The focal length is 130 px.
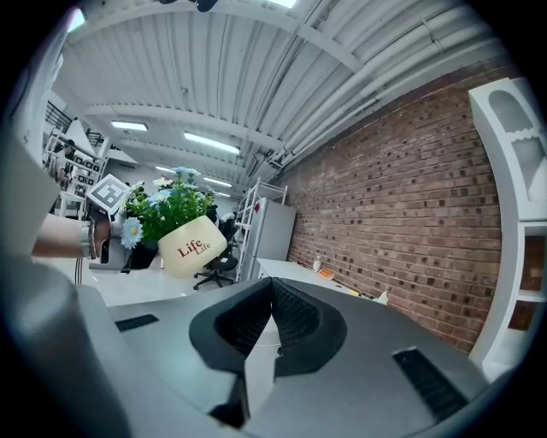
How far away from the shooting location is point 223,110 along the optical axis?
181.0 cm

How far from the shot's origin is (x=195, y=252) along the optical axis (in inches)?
7.97

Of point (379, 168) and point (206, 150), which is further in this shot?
point (206, 150)

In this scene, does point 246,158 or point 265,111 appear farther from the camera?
point 246,158

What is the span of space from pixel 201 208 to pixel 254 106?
7.403ft

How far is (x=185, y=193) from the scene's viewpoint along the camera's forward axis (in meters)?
0.214

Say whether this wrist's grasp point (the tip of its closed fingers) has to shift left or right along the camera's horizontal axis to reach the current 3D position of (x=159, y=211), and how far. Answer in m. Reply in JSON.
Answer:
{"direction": "left", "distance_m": 0.195}

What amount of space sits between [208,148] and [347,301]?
164.00 inches

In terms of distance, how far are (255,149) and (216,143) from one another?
1.014 m

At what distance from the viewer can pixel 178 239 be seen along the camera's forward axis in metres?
0.196

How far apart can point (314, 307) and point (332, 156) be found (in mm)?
1838

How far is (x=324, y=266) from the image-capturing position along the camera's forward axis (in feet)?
4.183

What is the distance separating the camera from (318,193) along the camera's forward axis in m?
1.661

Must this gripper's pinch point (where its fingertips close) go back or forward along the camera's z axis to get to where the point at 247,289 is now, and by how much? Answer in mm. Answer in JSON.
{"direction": "back", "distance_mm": 19}

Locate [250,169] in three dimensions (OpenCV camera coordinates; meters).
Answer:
(-0.622, -1.331, 3.503)

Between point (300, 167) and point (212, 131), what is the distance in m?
2.092

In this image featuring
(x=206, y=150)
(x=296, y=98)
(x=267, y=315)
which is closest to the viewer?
(x=267, y=315)

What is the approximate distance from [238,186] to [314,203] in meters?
4.005

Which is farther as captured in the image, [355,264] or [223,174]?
[223,174]

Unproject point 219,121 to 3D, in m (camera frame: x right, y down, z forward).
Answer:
(-1.005, -1.781, 2.000)

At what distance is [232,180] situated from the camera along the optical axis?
4969 mm

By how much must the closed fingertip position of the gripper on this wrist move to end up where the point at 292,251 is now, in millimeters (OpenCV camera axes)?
(311, 485, 1816)

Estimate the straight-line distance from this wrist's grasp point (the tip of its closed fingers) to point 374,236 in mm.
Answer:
1103

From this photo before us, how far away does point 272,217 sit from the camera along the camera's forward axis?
1.820 m

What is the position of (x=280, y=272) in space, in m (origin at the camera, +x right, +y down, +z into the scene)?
(0.072, 0.504, 1.113)

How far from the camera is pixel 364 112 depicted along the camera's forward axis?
3.348 ft

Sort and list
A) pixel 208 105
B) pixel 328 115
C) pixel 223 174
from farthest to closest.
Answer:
pixel 223 174 > pixel 208 105 > pixel 328 115
